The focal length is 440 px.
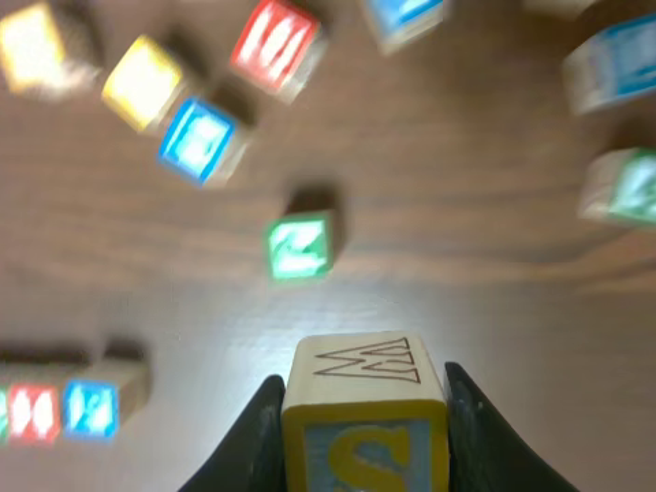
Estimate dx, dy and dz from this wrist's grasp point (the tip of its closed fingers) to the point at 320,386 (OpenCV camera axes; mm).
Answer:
(-6, -8, -11)

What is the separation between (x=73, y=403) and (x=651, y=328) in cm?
32.7

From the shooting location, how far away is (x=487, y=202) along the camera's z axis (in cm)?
23.5

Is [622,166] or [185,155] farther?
[185,155]

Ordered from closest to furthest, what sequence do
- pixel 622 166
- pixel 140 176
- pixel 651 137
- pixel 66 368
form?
pixel 622 166 < pixel 651 137 < pixel 140 176 < pixel 66 368

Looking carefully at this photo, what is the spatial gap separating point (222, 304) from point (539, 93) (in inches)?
8.34

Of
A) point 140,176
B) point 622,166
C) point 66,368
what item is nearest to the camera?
point 622,166

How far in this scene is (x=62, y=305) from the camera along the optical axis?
0.288m

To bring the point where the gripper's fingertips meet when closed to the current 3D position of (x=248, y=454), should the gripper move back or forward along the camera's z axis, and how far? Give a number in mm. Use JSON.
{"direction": "back", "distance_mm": 30}

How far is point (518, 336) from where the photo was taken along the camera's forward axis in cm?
24.3

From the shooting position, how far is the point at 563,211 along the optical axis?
0.751 ft

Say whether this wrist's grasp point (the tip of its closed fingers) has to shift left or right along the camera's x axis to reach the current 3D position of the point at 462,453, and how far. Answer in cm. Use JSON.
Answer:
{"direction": "right", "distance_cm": 1.7}

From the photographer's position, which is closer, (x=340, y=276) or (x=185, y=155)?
(x=185, y=155)

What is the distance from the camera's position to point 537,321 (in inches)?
9.43

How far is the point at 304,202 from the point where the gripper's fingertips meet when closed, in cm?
16.9

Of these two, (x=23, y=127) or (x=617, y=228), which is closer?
(x=617, y=228)

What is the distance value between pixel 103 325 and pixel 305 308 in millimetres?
131

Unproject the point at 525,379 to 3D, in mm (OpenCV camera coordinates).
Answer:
(112, 76, 245)

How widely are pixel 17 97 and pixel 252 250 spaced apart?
169mm

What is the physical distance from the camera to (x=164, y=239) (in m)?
0.270

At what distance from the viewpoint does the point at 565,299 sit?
0.772 ft

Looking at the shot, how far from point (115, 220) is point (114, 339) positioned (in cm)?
7.6

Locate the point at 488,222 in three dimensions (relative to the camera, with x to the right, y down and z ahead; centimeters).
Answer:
(8.7, -1.3, 23.7)

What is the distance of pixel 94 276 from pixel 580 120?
0.293 metres

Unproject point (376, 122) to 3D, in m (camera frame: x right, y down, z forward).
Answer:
(0.026, -0.067, 0.239)

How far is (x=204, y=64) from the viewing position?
9.85 inches

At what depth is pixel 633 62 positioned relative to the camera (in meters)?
0.186
